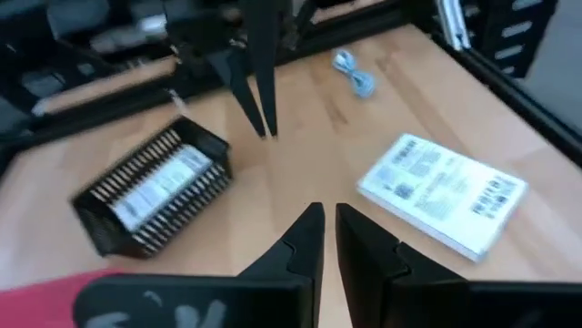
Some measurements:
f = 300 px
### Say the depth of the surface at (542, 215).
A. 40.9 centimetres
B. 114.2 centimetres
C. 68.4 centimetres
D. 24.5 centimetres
D

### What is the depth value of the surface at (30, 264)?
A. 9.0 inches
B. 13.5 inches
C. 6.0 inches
B

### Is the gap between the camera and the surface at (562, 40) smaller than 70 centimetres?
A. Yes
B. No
B

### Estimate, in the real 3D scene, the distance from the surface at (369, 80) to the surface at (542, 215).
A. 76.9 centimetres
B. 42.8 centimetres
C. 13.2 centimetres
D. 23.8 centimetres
D

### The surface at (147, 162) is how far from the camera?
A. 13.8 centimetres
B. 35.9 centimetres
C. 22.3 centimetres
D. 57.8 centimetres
B

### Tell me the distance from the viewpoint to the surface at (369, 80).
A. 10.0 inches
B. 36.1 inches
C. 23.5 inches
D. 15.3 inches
D

